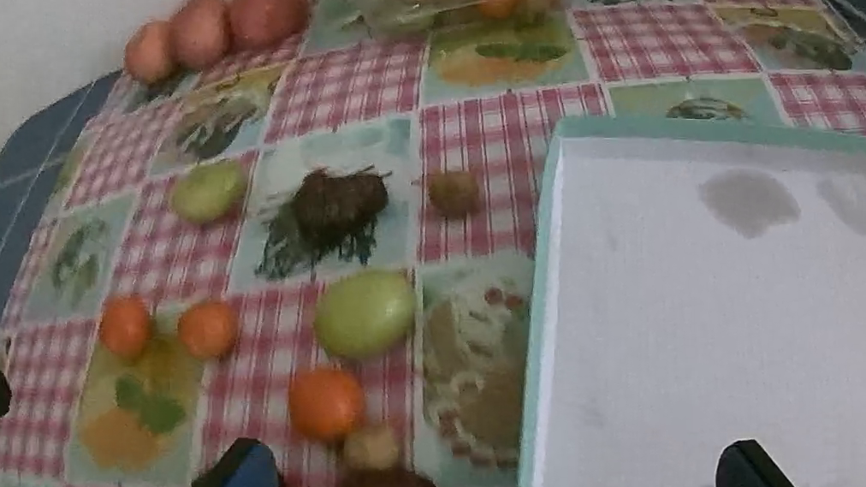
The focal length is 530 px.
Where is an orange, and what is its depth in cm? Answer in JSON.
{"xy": [325, 394], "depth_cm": 22.4}
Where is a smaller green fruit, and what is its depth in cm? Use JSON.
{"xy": [211, 190], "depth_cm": 30.7}
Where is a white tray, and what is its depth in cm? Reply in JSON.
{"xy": [825, 298], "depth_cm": 23.6}
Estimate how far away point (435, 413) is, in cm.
24.1
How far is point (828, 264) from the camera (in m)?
0.245
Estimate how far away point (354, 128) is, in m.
0.347
